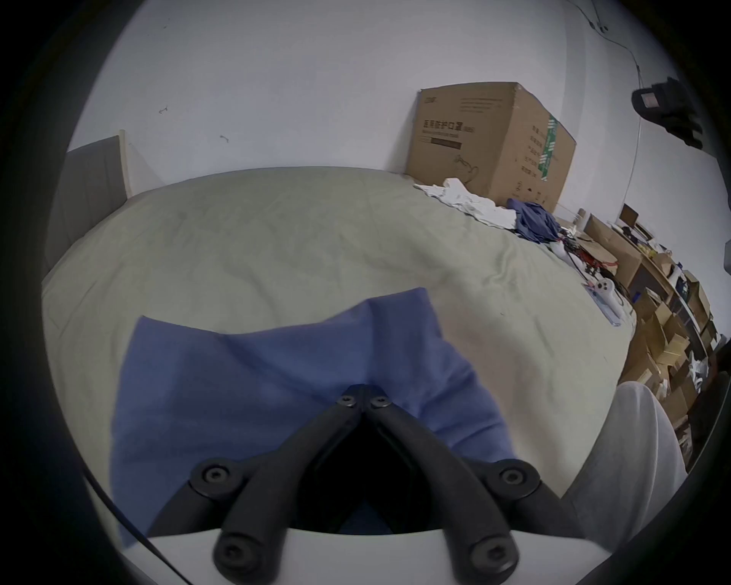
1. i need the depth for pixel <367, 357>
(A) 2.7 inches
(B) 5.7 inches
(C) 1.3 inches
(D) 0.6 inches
B
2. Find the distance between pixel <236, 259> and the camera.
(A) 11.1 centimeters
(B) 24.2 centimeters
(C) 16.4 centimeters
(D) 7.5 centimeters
B
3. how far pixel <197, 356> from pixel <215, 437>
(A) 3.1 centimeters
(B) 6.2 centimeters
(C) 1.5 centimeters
B
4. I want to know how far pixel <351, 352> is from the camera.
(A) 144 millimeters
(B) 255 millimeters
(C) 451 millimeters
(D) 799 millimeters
A
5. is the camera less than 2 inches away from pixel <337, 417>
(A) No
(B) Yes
A
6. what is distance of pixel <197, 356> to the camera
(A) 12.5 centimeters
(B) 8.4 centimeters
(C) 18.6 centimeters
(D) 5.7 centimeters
A
